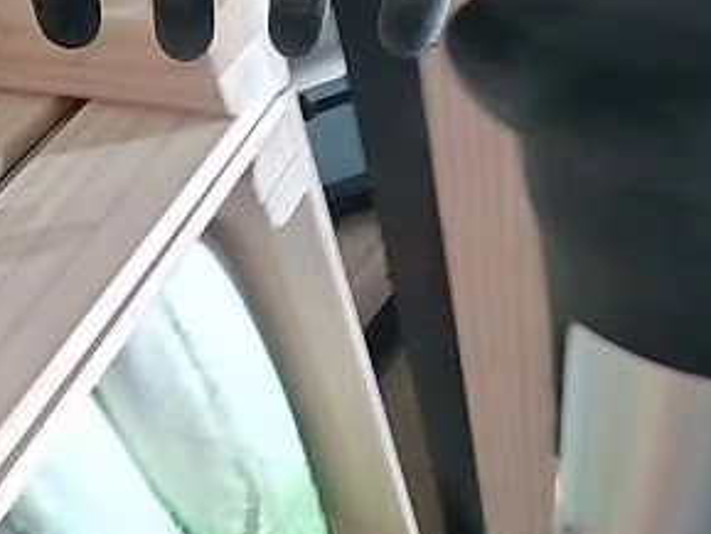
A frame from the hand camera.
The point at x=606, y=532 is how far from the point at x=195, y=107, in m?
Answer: Straight line: 0.179 m.
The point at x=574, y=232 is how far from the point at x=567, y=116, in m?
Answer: Straight line: 0.011 m.
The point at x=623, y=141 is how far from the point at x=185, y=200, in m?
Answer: Straight line: 0.170 m.
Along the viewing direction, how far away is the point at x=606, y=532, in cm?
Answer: Somewhere near 8.1 cm.
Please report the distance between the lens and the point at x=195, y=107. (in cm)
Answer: Approximately 22.7 cm.
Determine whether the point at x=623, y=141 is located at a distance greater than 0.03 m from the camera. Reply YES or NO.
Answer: YES
